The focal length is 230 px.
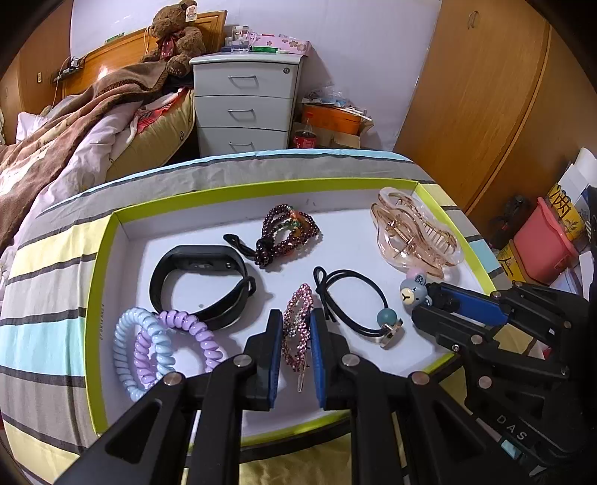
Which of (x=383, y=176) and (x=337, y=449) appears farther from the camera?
(x=383, y=176)

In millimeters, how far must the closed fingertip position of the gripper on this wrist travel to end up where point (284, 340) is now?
18

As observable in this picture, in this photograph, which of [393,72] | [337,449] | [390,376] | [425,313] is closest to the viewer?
[390,376]

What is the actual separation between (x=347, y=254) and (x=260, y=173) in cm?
12.3

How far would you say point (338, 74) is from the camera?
2.943 ft

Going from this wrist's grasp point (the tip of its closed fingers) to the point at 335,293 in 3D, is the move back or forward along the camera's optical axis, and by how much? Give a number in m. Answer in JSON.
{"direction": "forward", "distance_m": 0.019}

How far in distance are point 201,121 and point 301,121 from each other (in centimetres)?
45.3

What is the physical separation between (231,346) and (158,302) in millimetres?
52

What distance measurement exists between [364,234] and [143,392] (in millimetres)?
193

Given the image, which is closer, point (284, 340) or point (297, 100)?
point (284, 340)

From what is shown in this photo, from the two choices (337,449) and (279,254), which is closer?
(337,449)

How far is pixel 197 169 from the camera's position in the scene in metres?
0.212

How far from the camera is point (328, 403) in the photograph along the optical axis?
0.065 m

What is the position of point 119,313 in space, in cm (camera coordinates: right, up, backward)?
(-11.3, -3.7, -11.4)

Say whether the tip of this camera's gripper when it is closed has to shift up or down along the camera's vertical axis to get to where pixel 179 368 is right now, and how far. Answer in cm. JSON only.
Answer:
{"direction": "down", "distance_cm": 2.8}

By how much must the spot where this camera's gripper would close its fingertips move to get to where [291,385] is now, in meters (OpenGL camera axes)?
(-0.002, -0.035, 0.020)

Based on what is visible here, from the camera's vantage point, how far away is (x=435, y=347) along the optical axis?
132 millimetres

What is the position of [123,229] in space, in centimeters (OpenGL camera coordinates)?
(-13.0, 2.1, -13.8)

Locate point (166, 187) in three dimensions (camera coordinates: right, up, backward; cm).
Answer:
(-12.5, 6.7, -19.1)

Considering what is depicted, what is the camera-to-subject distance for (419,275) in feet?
0.422

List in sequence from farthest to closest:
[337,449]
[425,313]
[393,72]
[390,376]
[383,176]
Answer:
[393,72]
[383,176]
[425,313]
[337,449]
[390,376]

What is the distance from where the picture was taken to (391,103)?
0.988 metres

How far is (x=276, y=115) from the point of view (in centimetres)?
73.3

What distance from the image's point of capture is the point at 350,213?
0.653 feet

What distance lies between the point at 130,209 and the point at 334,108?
3.506 feet

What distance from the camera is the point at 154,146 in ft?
1.899

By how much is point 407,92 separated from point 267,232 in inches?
52.36
